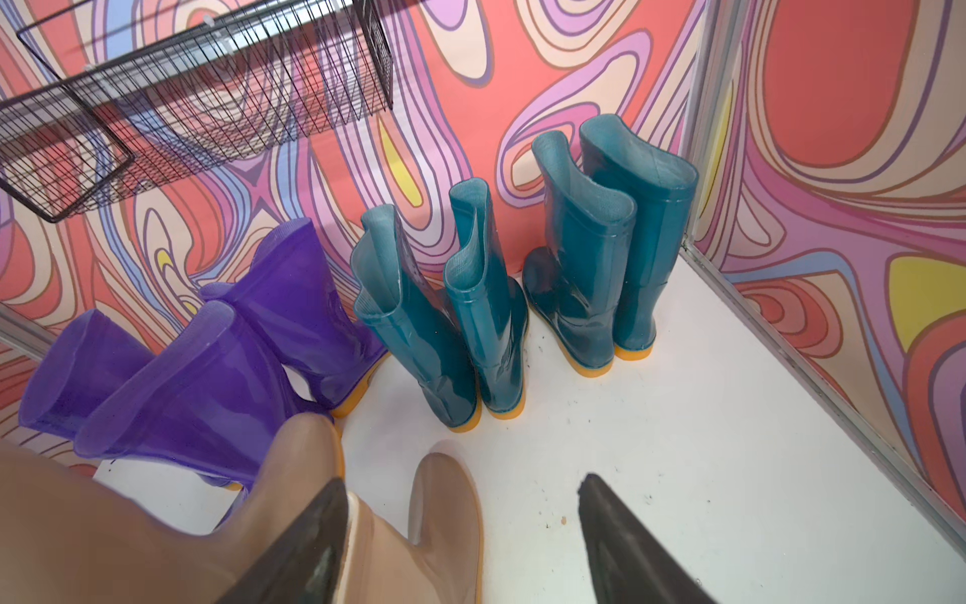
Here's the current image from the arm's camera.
Q: Which side, right or left, should the arm veer to avoid clipping the purple boot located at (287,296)?
A: right
Q: Sorting items by how far they are from the camera, closest first, does the purple boot come after the teal boot shaft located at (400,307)?
A: yes
Q: From which side should air be blown at the purple boot to move it away from the photo's middle, left or right?
A: right
